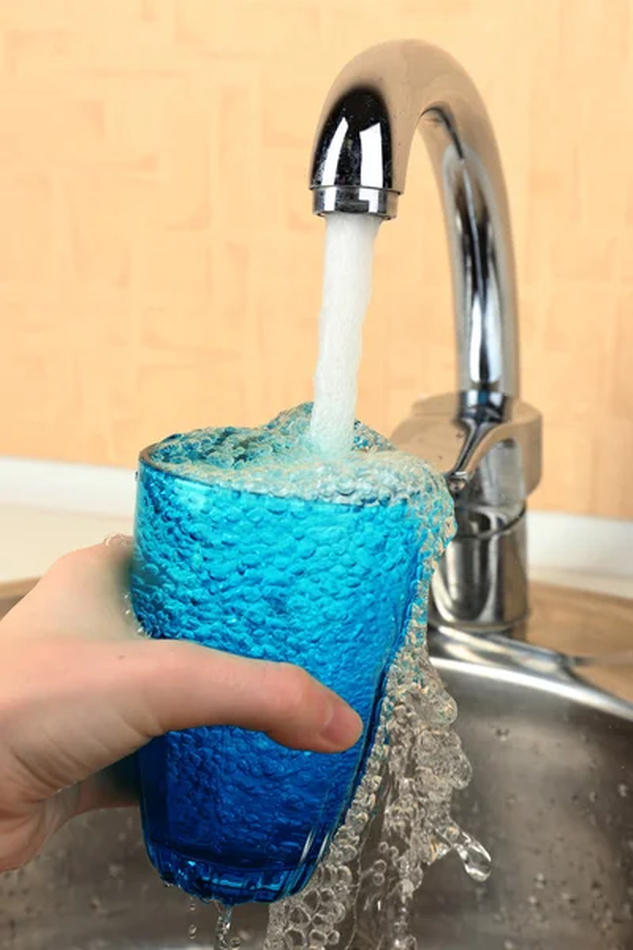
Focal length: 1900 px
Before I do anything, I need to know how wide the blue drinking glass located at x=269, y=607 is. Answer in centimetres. 7.2
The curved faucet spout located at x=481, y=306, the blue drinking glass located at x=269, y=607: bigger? curved faucet spout
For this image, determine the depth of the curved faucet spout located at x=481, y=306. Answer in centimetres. 73.0
